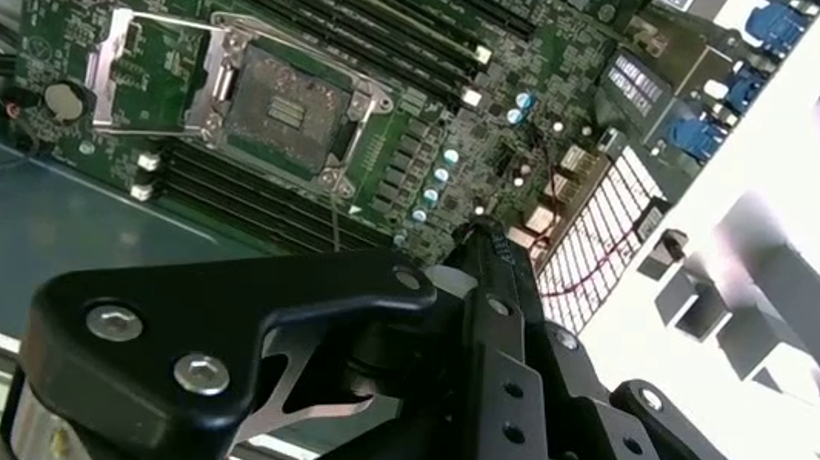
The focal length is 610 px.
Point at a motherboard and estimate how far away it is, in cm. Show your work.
Position in the image: (300, 96)
Endpoints: (20, 100), (594, 100)
Size in the image = 594 − 20 = 574 px
Real size ≈ 31.7 cm
Depth = focal length × real size / size in the image = 610 × 31.7 / 574 = 33.7 cm
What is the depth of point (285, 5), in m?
0.307
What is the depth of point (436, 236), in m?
0.373
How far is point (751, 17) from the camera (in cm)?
20.2
